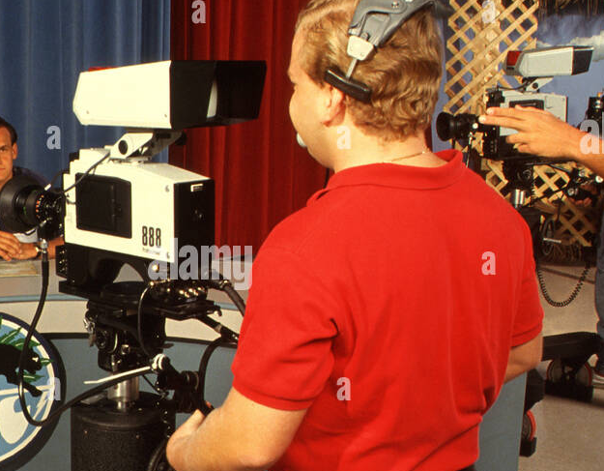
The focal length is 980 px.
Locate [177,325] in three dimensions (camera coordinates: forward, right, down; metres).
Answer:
(2.52, -0.32, 0.23)

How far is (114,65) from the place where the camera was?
4.20 meters

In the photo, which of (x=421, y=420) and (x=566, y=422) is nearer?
(x=421, y=420)

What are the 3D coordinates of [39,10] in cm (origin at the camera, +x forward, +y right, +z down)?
(382, -102, -88)

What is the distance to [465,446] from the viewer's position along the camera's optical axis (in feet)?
3.57

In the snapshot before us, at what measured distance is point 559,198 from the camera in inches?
278

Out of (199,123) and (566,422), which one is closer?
(199,123)

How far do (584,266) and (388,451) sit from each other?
6399 millimetres

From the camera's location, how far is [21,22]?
148 inches

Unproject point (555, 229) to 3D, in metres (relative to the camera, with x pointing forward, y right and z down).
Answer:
(7.10, 1.75, -0.03)

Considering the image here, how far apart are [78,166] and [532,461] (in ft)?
7.25

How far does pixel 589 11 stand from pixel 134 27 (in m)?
4.06

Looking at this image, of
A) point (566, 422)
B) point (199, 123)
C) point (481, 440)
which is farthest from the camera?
point (566, 422)

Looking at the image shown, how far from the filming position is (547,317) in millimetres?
5163

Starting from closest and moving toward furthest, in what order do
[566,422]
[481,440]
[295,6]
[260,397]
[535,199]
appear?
1. [260,397]
2. [481,440]
3. [566,422]
4. [295,6]
5. [535,199]

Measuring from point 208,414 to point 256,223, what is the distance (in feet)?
11.6

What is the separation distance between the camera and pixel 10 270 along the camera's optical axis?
8.93 ft

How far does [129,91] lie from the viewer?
52.9 inches

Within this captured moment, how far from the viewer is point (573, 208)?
7.05 metres

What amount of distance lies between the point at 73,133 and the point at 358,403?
321cm

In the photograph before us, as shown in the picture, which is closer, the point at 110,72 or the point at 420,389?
the point at 420,389

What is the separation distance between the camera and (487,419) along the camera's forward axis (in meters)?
2.54

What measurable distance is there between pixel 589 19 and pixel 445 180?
21.4ft
